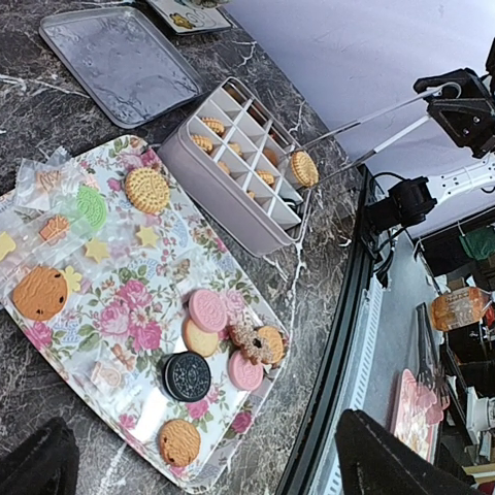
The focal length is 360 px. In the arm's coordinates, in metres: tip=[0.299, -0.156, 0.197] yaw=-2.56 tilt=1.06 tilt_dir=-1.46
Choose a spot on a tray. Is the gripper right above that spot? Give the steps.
Tray: pixel (192, 253)
Going straight down, the gripper lands at: (49, 416)
Error right in the picture ~ 0.124 m
Error up in the picture ~ 0.166 m
Picture right, in the arm's axes = (cos(yaw), sin(yaw)) = (cos(-2.56), sin(-2.56)) = (-0.836, -0.549)
Picture up, in the arm's axes = (-sin(yaw), cos(yaw)) = (0.549, -0.836)
Move = error right * picture right + error up * picture up = 0.124 * (-0.836, -0.549) + 0.166 * (0.549, -0.836) = (-0.013, -0.207) m
Goal = tip + move = (0.299, -0.156) + (-0.013, -0.207) = (0.286, -0.363) m
Length of the move = sqrt((-0.013)**2 + (-0.207)**2) = 0.207 m
Lined up (within 0.02 m)? 0.207 >= 0.02, so no
